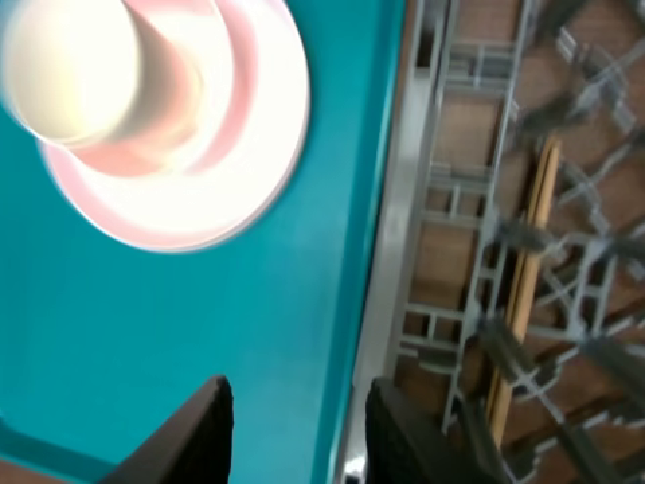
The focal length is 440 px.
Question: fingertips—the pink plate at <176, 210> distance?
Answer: Roughly 21.2 cm

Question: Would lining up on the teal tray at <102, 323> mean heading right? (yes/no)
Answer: No

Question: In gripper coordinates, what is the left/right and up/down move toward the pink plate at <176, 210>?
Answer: 8.0 cm left, then 2.9 cm down

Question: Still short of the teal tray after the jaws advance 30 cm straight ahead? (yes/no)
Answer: No

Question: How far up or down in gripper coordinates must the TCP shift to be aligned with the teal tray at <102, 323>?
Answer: 11.7 cm down

